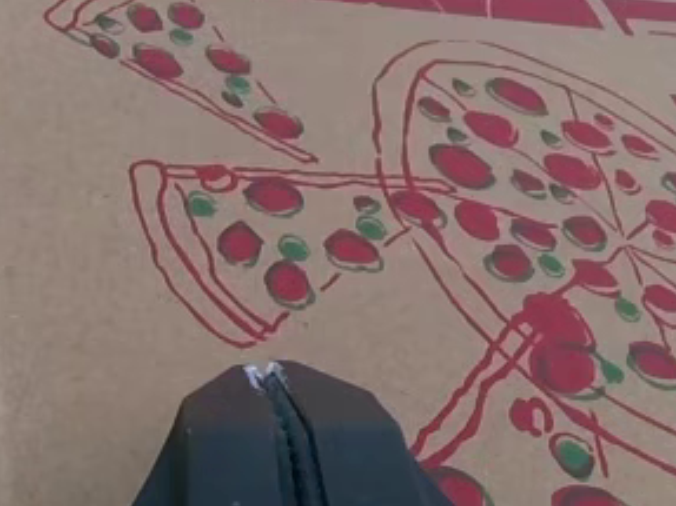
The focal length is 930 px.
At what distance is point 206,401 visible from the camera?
0.271ft

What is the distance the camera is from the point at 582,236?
15.4cm

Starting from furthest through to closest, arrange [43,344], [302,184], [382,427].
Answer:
[302,184] > [43,344] > [382,427]

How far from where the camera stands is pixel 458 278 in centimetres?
13.7

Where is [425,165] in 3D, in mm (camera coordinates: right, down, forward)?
(13, -14, 153)

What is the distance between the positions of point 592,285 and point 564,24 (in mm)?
76

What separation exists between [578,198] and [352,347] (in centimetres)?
5.9

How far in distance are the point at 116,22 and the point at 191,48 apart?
0.01 metres

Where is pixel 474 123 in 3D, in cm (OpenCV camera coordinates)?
(2.3, -2.2, 16.6)

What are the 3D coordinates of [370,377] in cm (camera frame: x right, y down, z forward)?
(0.4, 1.6, 11.9)

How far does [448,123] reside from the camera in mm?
163

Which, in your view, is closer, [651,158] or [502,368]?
[502,368]

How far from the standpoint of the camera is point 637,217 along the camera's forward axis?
16.3cm

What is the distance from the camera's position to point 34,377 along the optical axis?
102 mm

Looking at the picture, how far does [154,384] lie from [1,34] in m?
0.07

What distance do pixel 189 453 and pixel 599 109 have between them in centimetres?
13.4

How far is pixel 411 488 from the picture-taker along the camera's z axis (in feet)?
0.24

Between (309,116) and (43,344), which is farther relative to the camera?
(309,116)

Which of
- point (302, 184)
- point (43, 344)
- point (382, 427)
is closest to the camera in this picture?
point (382, 427)

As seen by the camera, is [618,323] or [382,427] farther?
[618,323]

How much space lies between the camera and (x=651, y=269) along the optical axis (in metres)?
0.15

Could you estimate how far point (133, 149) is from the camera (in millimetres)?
132
